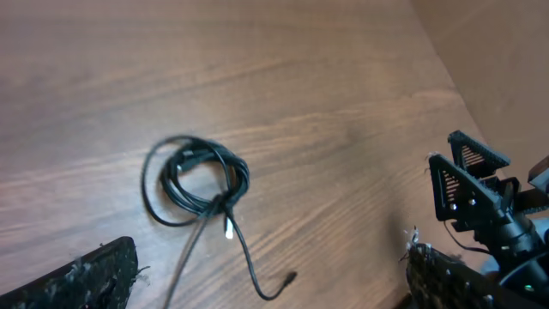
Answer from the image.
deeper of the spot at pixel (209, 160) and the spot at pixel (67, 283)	the spot at pixel (209, 160)
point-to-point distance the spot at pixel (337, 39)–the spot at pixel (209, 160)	448 mm
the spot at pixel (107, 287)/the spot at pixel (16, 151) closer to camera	the spot at pixel (107, 287)
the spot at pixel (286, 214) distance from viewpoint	436 mm
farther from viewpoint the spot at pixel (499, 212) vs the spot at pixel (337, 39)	the spot at pixel (337, 39)
